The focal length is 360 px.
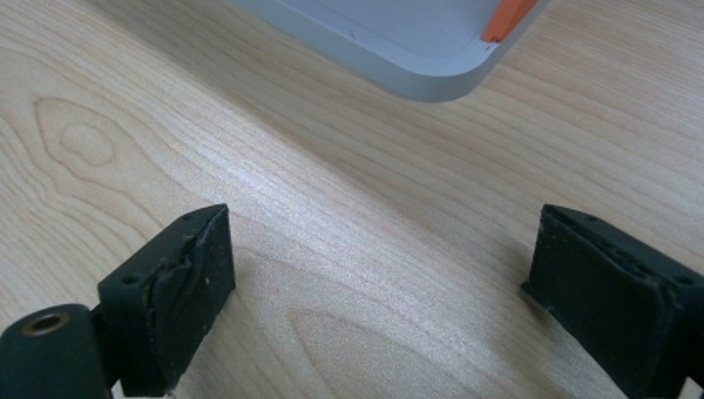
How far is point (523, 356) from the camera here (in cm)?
9.0

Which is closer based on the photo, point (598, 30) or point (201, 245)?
point (201, 245)

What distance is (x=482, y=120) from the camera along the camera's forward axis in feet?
0.41

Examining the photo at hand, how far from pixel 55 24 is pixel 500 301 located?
203mm

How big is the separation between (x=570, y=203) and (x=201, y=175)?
0.382 feet

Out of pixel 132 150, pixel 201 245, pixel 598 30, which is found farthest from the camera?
pixel 598 30

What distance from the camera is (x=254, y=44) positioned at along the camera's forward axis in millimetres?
146

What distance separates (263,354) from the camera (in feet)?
0.30

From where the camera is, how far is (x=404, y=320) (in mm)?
95

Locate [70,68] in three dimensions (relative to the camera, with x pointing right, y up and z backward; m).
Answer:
(-0.110, 0.051, -0.140)

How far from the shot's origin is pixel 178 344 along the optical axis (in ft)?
0.21

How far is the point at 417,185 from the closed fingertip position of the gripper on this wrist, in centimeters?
1.6

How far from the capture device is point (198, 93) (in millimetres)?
133

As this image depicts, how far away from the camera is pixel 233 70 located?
0.455 ft

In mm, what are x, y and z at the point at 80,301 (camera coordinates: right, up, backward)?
(-74, -28, -97)

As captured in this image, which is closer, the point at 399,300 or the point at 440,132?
the point at 399,300

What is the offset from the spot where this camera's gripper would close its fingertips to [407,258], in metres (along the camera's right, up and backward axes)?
(0.007, -0.010, 0.009)

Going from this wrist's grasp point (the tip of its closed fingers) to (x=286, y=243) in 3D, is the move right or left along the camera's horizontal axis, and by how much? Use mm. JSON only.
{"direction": "left", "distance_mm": 28}

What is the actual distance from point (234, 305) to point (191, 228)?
0.109ft

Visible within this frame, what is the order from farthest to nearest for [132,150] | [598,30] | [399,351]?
[598,30]
[132,150]
[399,351]

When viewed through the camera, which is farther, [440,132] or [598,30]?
[598,30]

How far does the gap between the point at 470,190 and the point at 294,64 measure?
0.270 feet

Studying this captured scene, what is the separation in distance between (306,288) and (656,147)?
12.5 cm

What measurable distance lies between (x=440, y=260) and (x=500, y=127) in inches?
2.16

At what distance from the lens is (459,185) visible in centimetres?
11.4

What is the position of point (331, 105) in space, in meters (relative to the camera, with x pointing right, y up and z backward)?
(-0.007, 0.034, -0.130)

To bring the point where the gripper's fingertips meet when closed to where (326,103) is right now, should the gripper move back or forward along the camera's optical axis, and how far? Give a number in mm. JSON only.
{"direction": "forward", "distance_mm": 18}
